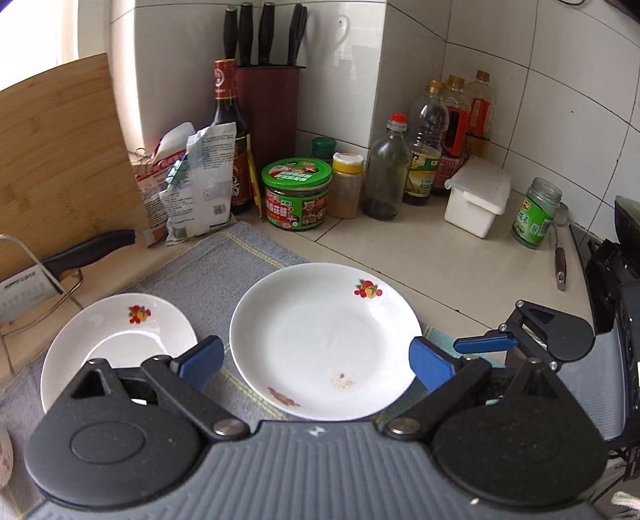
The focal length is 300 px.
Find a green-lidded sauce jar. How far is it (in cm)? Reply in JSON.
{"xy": [296, 183], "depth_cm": 38.6}
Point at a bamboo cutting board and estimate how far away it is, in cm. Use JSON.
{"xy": [67, 183], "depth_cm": 24.2}
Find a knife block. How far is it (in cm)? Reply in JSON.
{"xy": [267, 91], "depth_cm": 39.5}
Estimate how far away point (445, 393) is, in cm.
7.2
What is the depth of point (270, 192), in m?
0.412
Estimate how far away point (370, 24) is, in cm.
32.3
